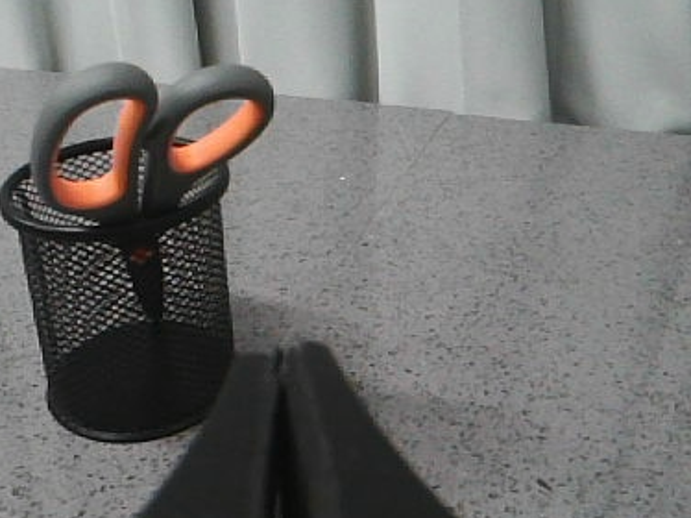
- the depth at pixel [89, 454]?
- 356 millimetres
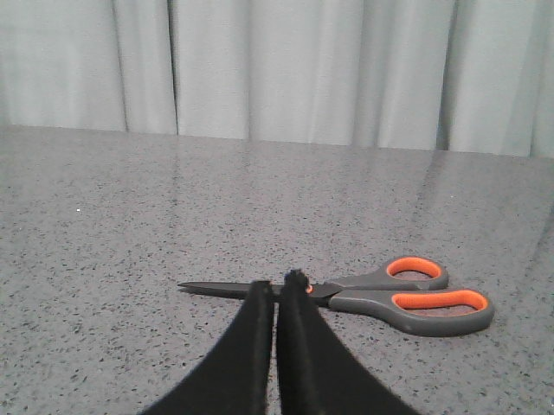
- the depth at pixel [209, 345]?
- 237 millimetres
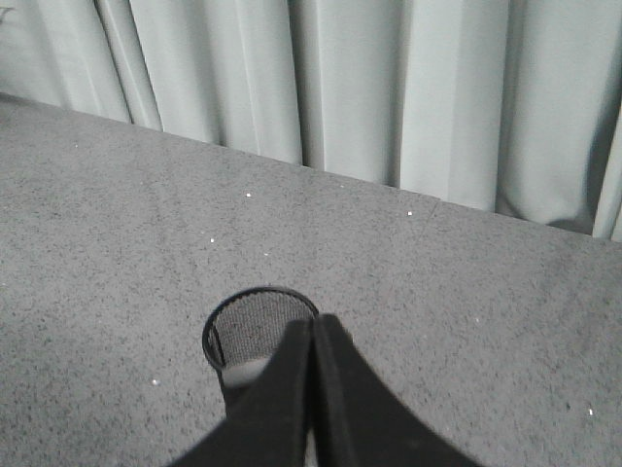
- the depth at pixel [152, 350]?
- 461 millimetres
